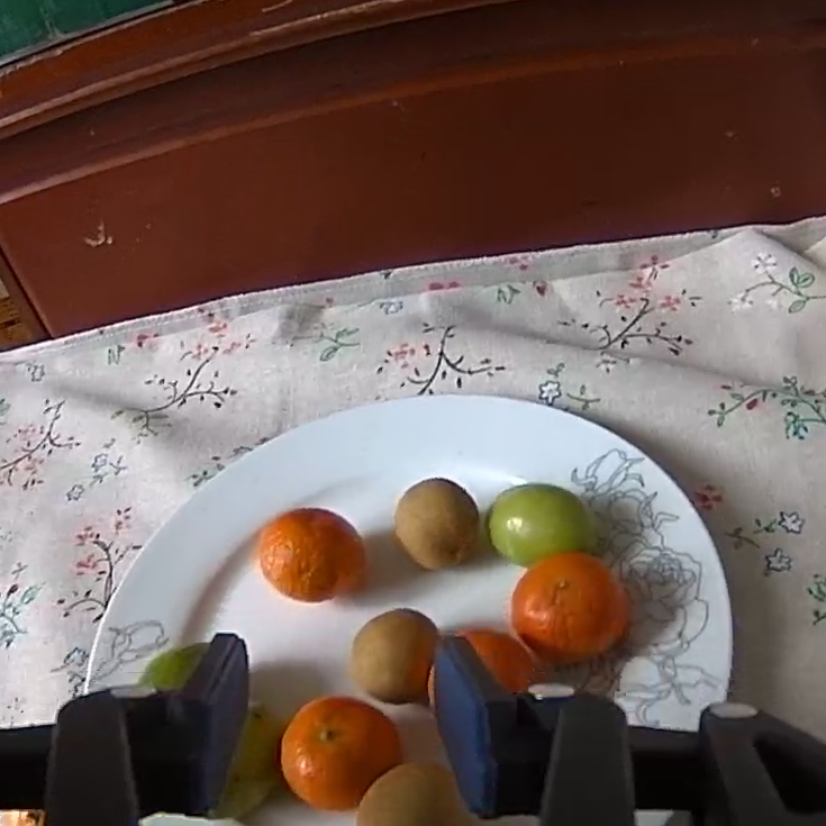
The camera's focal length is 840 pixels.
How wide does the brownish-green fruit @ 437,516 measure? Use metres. Approx. 0.029 meters
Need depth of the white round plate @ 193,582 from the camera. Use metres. Approx. 0.295 meters
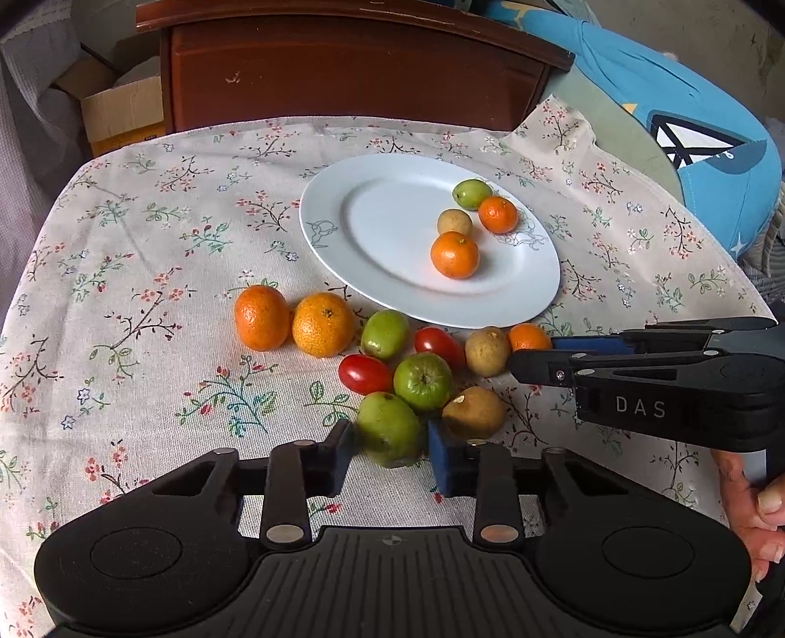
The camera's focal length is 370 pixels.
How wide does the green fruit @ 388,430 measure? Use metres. Approx. 0.036 meters
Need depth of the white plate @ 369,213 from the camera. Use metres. Approx. 0.270 meters
